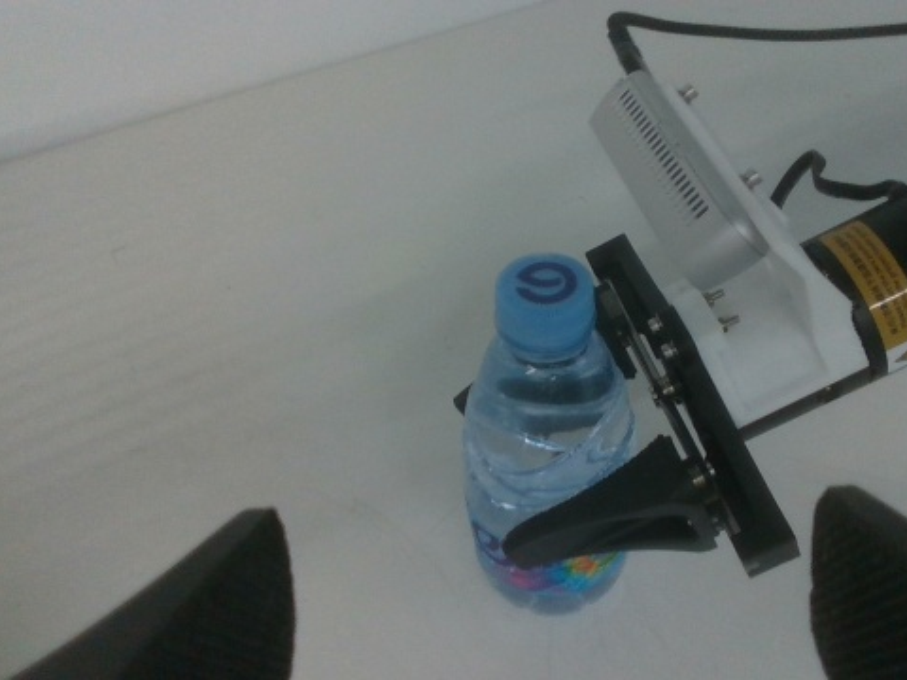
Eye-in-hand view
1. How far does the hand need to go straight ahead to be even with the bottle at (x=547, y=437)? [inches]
~6.0 inches.
